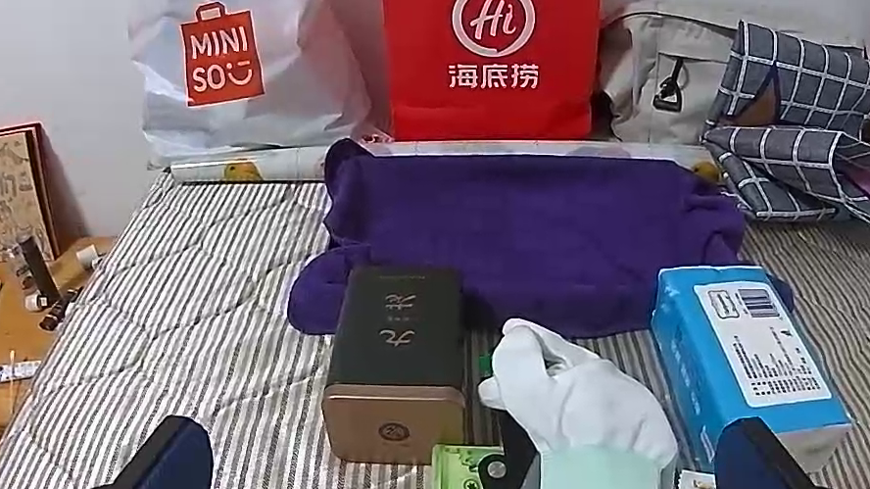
What's the minimum gripper opening that fits around the dark tin seen at [394, 367]?
roughly 8.0 centimetres
Now find how far the dark tin seen at [394, 367] is from the white glove seen at [576, 412].
roughly 10.5 centimetres
Compute the depth of the white glove seen at [576, 412] in camera coordinates.
roughly 31.2 centimetres
